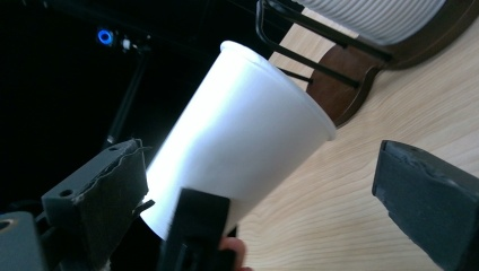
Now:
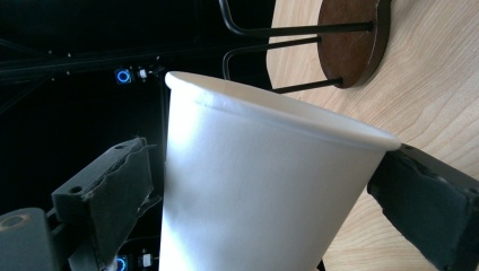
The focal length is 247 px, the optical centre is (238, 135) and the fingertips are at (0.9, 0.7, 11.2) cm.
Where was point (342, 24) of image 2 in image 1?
[338, 73]
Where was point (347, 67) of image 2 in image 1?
[326, 109]
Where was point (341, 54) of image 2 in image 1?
[325, 98]
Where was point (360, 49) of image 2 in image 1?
[342, 99]
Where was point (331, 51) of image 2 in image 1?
[318, 93]
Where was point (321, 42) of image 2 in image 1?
[312, 84]
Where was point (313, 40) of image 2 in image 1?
[306, 79]
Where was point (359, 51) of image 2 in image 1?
[340, 101]
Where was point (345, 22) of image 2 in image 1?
[340, 73]
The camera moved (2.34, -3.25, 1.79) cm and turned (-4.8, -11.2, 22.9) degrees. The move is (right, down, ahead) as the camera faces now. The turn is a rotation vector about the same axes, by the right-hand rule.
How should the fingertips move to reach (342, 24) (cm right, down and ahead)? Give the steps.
Same point in image 1: (338, 73)
Lens distortion: small
Corrected for the turn = (338, 73) rotated by (4.8, 11.2, -22.9) degrees = (361, -6)
Parallax in y = -6 - 24 = -30 px
Pixels from centre = -6 - 135 = -141 px
Depth = (focal length × move down - pixels from centre × move ahead) / parallax = (247 × (-3.25) - (-141) × 1.79) / (-30) = (-802.75 - (-252.39)) / (-30) = -550.36 / (-30) = 18.3 cm
Right of the camera = (x - centre x) × depth / focal length = (342 - 238) × 18.3 / 247 = 7.7 cm
Down from the camera = (y - centre y) × depth / focal length = (24 - 135) × 18.3 / 247 = -8.2 cm
From the fingertips = (right, down, depth) - fingertips = (7.7, -8.2, 18.3) - (0.9, 0.7, 11.2) = (6.8, -8.9, 7.1) cm
Between the fingers? no
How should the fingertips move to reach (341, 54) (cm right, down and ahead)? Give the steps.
Same point in image 1: (325, 98)
Lens distortion: small
Corrected for the turn = (325, 98) rotated by (4.8, 11.2, -22.9) degrees = (356, 28)
Parallax in y = 28 - 54 = -26 px
Pixels from centre = 28 - 135 = -107 px
Depth = (focal length × move down - pixels from centre × move ahead) / parallax = (247 × (-3.25) - (-107) × 1.79) / (-26) = (-802.75 - (-191.53)) / (-26) = -611.22 / (-26) = 23.5 cm
Right of the camera = (x - centre x) × depth / focal length = (341 - 238) × 23.5 / 247 = 9.8 cm
Down from the camera = (y - centre y) × depth / focal length = (54 - 135) × 23.5 / 247 = -7.7 cm
From the fingertips = (right, down, depth) - fingertips = (9.8, -7.7, 23.5) - (0.9, 0.7, 11.2) = (8.9, -8.4, 12.3) cm
Between the fingers? no
